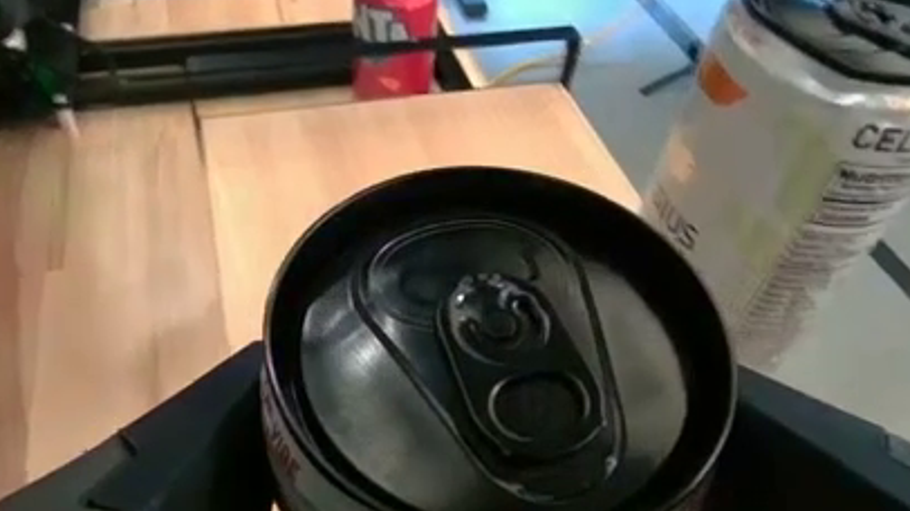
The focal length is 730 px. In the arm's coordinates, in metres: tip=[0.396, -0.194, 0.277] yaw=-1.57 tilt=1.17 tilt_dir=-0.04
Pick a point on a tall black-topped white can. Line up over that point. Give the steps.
Tall black-topped white can: pixel (489, 402)
Where the gripper would land: (494, 368)
Error right in the image ≈ -0.005 m
Error up in the image ≈ -0.021 m
Image right, in the arm's axes = (cos(yaw), sin(yaw)) = (cos(-1.57), sin(-1.57)) = (0.001, -1.000)
Image up, in the arm's axes = (-sin(yaw), cos(yaw)) = (1.000, 0.001)
Move = error right · image right + error up · image up = -0.005 · (0.001, -1.000) + (-0.021) · (1.000, 0.001) = (-0.021, 0.005) m
New position = tip + move = (0.396, -0.194) + (-0.021, 0.005) = (0.375, -0.189) m
Length of the move = √((-0.021)² + 0.005²) = 0.022 m
Lined up to begin with (within 0.02 m)? 0.022 ≥ 0.02, so no
